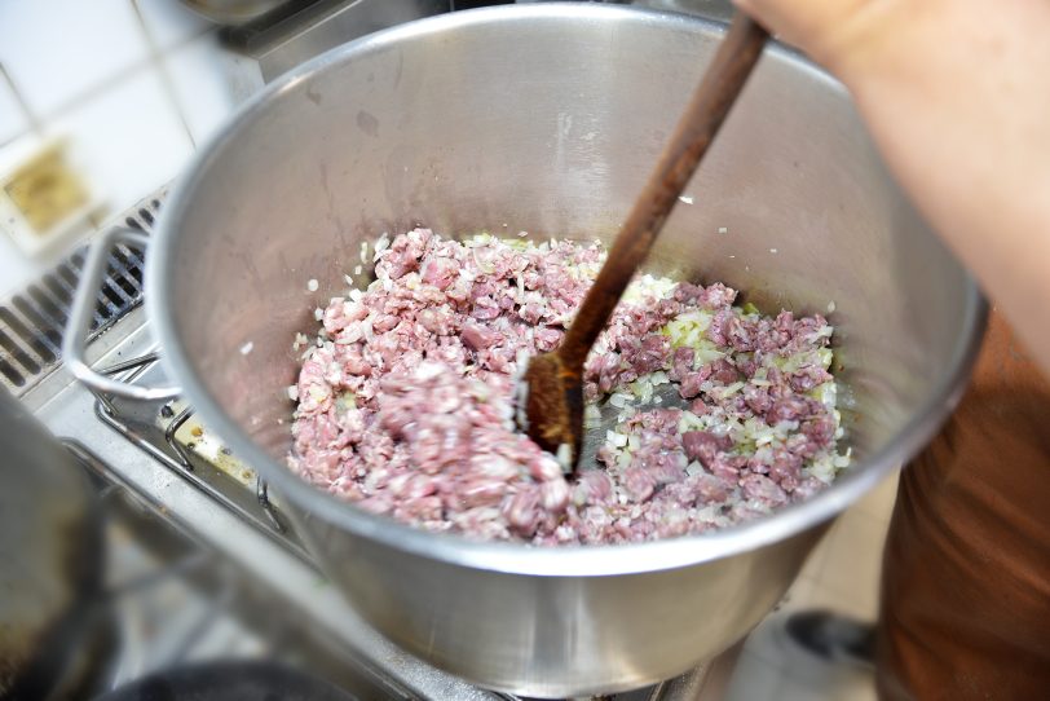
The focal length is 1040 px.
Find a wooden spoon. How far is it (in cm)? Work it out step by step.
Pixel: (632, 246)
Edges: (535, 440), (753, 21)
Apparent size = √((753 − 535)² + (440 − 21)²) = 472 px
Actual size ≈ 25.0 cm
Depth = focal length × actual size / apparent size = 1040 × 25.0 / 472 = 55.1 cm
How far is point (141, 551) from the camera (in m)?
0.623
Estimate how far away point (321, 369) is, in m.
0.678
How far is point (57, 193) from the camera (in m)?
0.673
